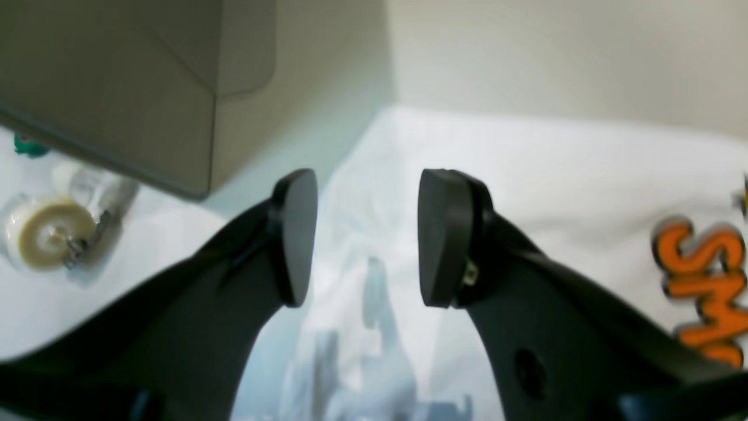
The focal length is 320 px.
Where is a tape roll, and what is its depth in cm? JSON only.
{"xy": [48, 221], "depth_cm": 24.4}
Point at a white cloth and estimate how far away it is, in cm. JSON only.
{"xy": [588, 180], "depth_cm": 24.5}
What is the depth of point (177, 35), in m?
0.26
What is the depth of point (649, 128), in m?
0.25
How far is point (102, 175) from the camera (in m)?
0.29
